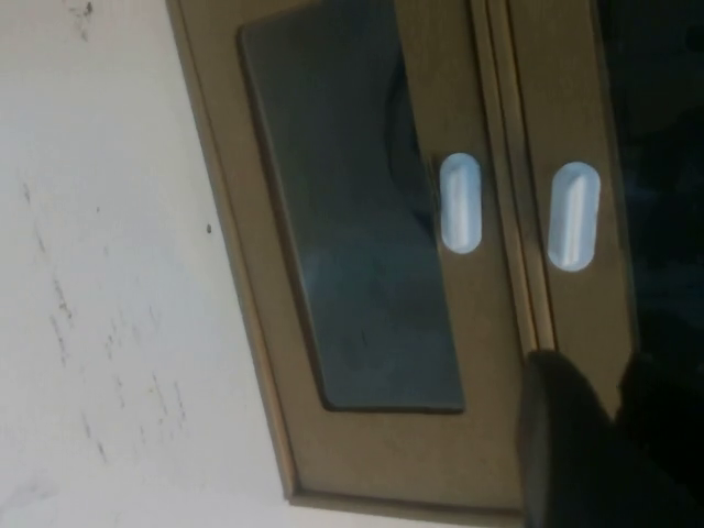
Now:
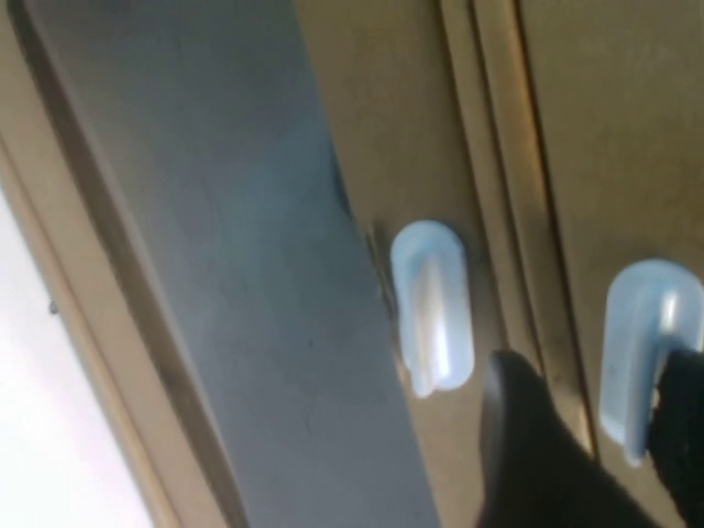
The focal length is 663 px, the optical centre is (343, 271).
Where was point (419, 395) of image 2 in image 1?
[450, 257]
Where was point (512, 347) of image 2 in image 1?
[503, 222]
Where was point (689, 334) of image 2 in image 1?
[591, 201]
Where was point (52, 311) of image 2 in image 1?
[208, 231]
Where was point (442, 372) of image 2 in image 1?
[464, 242]
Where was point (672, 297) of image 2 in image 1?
[582, 181]
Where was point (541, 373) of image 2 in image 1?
[518, 235]
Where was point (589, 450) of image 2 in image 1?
[543, 279]
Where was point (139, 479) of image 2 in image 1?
[249, 353]
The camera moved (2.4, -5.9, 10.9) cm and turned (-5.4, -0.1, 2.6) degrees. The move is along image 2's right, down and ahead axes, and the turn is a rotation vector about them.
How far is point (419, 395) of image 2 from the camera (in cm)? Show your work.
In image 1: (450, 257)
Lens distortion: small
With the camera's turn undone = (450, 257) rotated by (5.4, 0.1, -2.6) degrees = (450, 189)
Parallax in y = 189 - 395 = -206 px
Pixels from centre = 189 - 271 = -82 px
Depth = (focal length * move down - pixels from centre * move ahead) / parallax = (663 * (-5.9) - (-82) * 10.9) / (-206) = (-3911.7 - (-893.8)) / (-206) = -3017.9 / (-206) = 14.7 cm
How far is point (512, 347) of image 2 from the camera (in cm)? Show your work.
In image 1: (503, 222)
Lens distortion: small
With the camera's turn undone = (503, 222) rotated by (5.4, 0.1, -2.6) degrees = (502, 151)
Parallax in y = 151 - 347 = -196 px
Pixels from centre = 151 - 271 = -120 px
Depth = (focal length * move down - pixels from centre * move ahead) / parallax = (663 * (-5.9) - (-120) * 10.9) / (-196) = (-3911.7 - (-1308)) / (-196) = -2603.7 / (-196) = 13.3 cm
